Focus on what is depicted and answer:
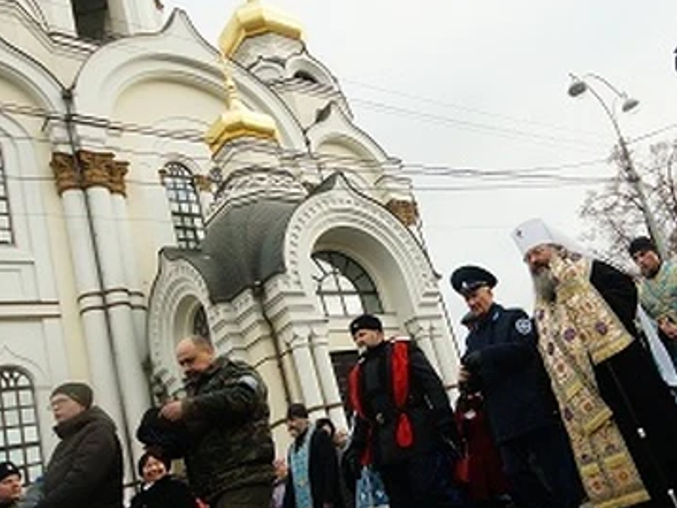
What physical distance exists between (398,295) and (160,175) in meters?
7.33

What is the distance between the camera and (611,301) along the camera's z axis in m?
4.70

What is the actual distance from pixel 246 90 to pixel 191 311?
8891 millimetres

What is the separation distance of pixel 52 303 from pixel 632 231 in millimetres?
18381

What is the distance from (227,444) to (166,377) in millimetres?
13588

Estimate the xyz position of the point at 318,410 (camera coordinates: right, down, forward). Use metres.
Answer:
(-0.29, 2.95, 14.76)

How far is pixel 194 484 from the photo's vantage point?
457 cm

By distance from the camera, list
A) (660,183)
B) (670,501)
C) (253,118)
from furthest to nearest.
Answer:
(660,183) → (253,118) → (670,501)

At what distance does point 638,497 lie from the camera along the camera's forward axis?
4082 mm

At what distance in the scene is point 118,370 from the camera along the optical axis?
17.7 meters

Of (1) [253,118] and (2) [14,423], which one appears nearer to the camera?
(2) [14,423]

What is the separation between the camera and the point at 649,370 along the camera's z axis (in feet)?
14.7

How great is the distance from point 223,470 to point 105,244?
49.8ft

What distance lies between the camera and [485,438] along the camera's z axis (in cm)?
709

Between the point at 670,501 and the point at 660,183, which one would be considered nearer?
the point at 670,501

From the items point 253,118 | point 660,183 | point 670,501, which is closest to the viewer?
point 670,501

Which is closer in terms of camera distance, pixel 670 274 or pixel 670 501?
pixel 670 501

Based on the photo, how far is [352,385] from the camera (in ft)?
20.8

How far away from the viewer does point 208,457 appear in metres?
4.53

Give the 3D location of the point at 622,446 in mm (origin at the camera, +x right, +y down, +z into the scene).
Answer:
(1643, 1107, 4262)

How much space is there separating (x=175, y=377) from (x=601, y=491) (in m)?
14.3

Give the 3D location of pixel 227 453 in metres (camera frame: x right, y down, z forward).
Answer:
(-0.59, 1.13, 4.49)

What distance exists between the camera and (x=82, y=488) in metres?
4.48
